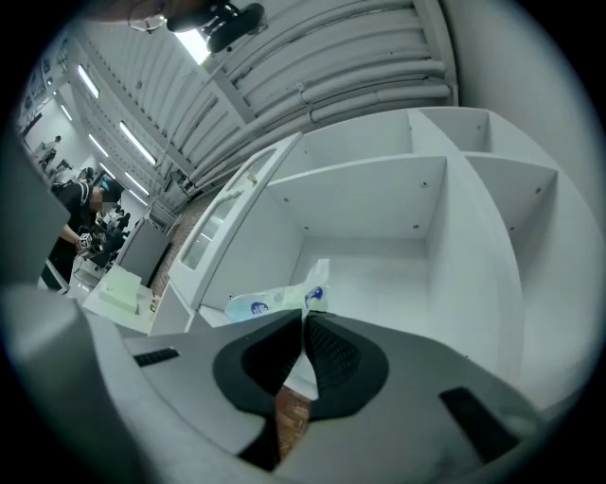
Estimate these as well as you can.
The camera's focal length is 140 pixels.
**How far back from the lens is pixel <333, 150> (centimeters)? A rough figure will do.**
48 cm

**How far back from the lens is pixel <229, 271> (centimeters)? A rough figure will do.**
27 cm

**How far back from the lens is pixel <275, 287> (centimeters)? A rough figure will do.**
38 cm

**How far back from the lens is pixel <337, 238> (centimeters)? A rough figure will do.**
44 cm

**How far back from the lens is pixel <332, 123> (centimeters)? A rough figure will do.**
86 cm

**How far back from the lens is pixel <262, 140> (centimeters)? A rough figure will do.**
113 cm

